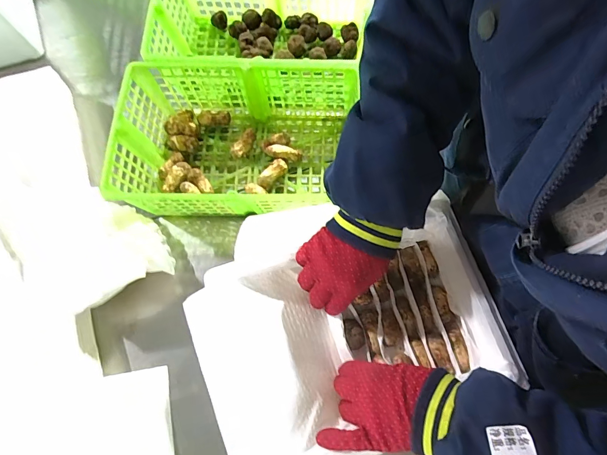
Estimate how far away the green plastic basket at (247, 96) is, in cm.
53.2
